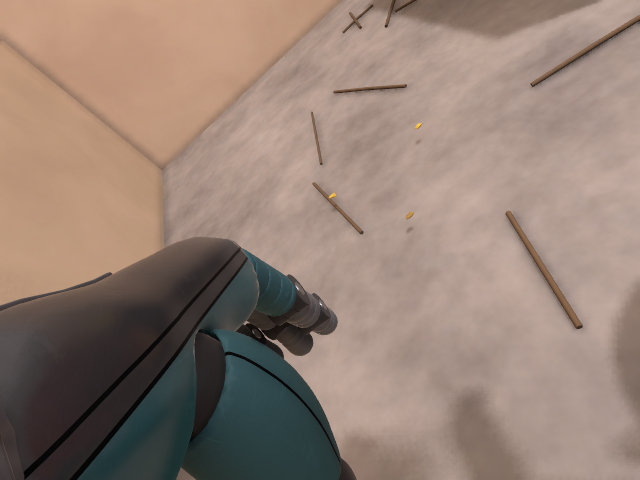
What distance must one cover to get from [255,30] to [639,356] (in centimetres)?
182.9

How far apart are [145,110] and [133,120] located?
7.0 cm

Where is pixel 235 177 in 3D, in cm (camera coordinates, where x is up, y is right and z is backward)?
(21.7, -29.3, -149.0)

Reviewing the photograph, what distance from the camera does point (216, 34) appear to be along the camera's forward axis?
181.8cm

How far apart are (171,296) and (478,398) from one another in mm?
588

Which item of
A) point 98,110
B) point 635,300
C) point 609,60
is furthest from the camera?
point 98,110

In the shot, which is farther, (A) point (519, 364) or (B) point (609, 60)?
(B) point (609, 60)

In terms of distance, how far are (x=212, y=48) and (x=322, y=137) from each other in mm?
898

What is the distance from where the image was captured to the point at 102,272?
44.29 inches

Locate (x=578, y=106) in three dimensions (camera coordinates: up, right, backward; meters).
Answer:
(0.238, 0.461, -0.766)

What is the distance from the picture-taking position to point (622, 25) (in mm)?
799

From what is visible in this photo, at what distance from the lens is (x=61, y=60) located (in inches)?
66.94

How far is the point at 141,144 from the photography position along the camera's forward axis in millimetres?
1962

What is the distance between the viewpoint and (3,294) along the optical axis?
0.825m

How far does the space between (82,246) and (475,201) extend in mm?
979

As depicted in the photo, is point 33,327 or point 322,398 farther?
point 322,398

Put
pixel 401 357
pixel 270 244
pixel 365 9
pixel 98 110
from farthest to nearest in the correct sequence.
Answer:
pixel 98 110 → pixel 365 9 → pixel 270 244 → pixel 401 357

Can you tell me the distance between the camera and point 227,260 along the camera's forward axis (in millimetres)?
121

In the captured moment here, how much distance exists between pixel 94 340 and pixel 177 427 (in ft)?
0.064

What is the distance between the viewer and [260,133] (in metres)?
1.584

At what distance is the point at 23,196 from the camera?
1077 millimetres

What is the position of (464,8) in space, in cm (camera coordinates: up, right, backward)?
(65.3, 40.8, -121.0)
